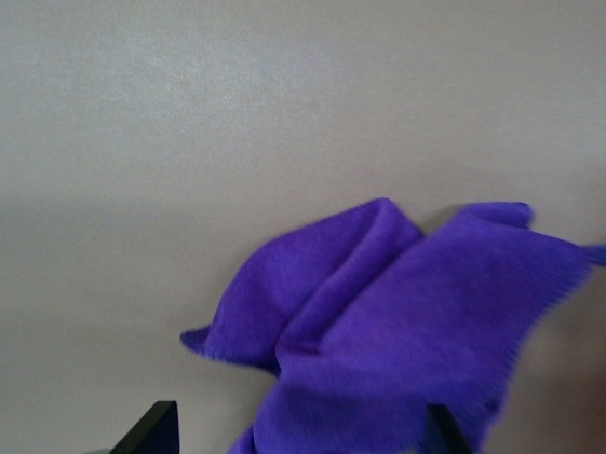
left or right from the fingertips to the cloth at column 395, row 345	right
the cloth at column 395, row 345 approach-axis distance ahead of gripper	2.4cm
